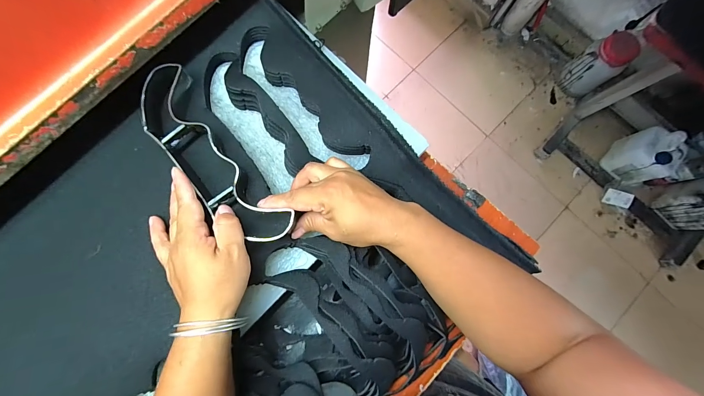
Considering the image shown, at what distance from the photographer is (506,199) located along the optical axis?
145.5cm

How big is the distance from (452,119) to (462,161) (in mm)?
213

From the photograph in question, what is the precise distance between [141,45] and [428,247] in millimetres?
345

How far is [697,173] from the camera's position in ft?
3.947

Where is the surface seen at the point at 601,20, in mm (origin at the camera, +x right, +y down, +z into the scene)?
(1051, -751, 1254)

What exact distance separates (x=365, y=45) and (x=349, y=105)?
1.545ft

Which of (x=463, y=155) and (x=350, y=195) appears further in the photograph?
(x=463, y=155)

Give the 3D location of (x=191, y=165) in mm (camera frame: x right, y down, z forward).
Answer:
(-183, -37, 339)

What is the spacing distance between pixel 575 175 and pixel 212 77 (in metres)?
1.623

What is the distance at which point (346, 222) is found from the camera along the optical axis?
0.938 feet

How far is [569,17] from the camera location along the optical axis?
1.336 metres

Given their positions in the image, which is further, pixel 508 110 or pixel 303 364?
pixel 508 110

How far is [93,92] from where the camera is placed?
0.958ft

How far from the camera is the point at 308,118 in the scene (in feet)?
1.228

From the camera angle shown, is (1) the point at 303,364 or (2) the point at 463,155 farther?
(2) the point at 463,155

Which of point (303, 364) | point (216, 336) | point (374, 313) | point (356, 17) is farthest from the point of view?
point (356, 17)

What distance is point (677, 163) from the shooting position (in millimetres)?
1211

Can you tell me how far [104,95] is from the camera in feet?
0.993

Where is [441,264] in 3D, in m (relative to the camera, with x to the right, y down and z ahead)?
(0.086, 0.064, 0.288)

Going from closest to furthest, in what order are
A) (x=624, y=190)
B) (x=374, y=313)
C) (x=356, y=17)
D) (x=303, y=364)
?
(x=374, y=313), (x=303, y=364), (x=356, y=17), (x=624, y=190)

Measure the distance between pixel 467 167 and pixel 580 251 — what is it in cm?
66.3

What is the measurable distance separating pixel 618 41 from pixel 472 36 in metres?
0.585

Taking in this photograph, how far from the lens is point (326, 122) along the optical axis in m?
0.335
